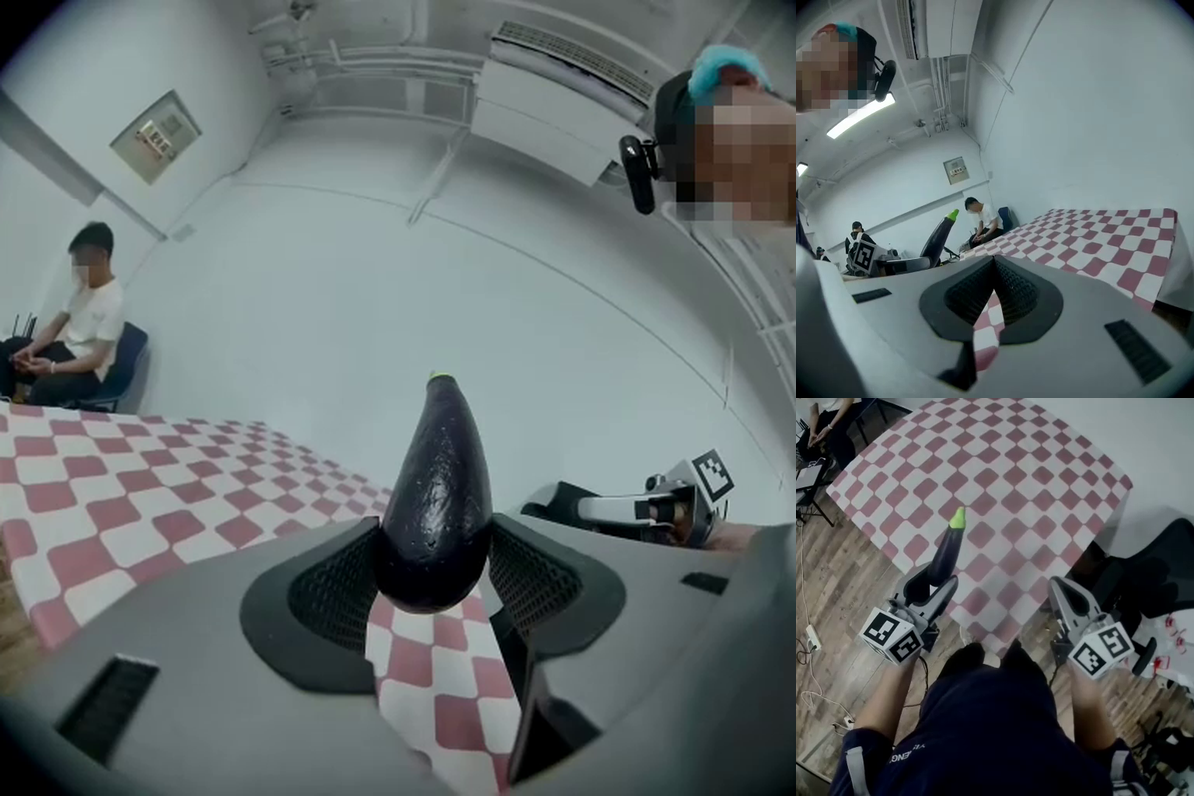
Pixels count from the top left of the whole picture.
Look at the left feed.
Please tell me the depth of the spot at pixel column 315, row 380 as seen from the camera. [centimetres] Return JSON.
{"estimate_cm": 109.1}
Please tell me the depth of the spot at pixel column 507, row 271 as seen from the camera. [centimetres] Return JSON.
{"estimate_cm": 103.9}
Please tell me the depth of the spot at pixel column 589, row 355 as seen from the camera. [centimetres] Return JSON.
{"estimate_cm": 94.4}
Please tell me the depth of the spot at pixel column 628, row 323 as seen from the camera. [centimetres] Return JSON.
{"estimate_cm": 92.7}
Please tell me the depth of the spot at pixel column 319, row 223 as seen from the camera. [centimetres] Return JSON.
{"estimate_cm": 120.1}
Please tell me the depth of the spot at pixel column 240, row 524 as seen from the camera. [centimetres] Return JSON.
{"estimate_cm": 39.4}
